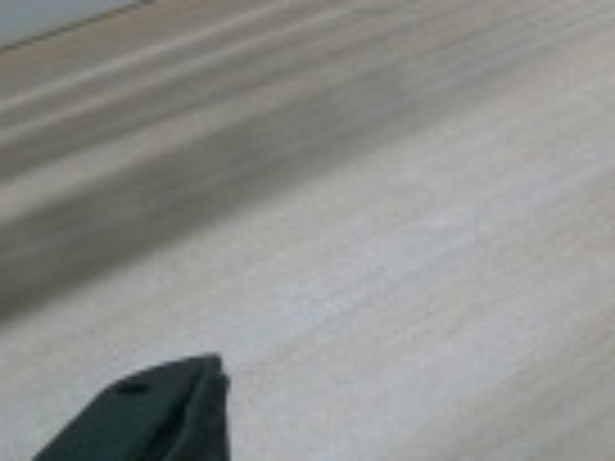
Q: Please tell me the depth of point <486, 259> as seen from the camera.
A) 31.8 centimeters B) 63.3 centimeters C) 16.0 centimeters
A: C)
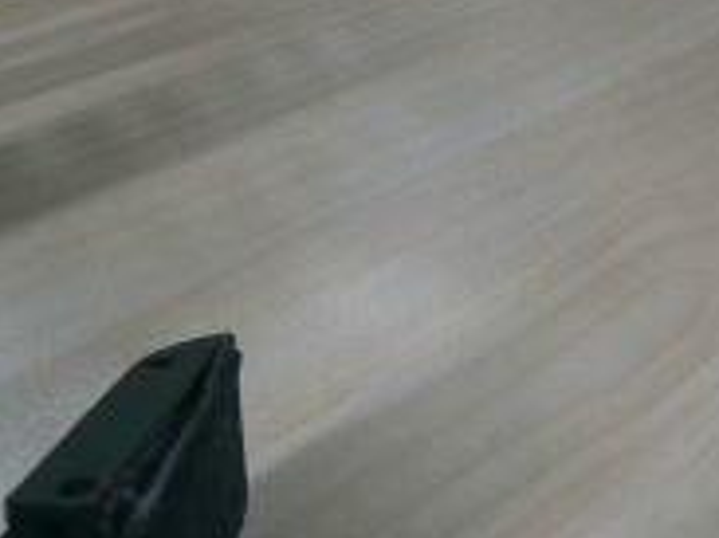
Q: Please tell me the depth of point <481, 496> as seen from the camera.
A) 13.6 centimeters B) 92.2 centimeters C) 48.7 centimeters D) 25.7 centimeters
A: A)
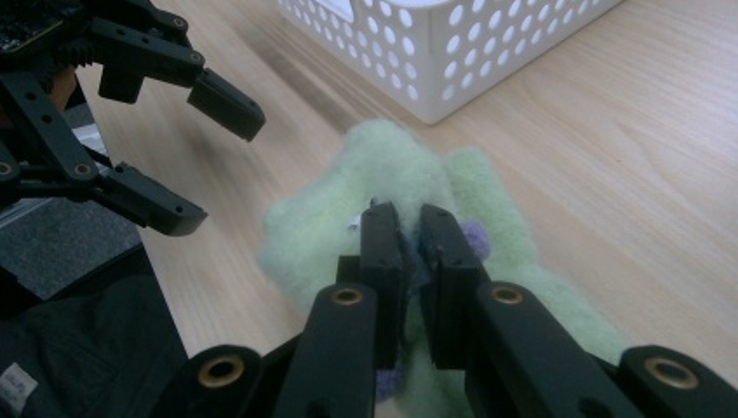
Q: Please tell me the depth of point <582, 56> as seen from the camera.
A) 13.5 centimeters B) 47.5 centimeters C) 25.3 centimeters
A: C)
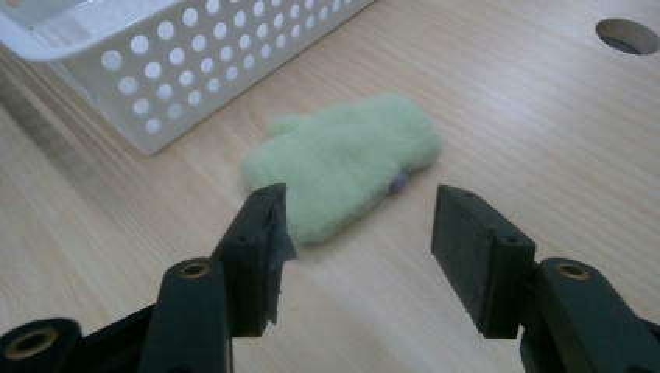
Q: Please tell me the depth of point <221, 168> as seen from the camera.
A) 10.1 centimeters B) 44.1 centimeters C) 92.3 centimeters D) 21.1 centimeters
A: D)
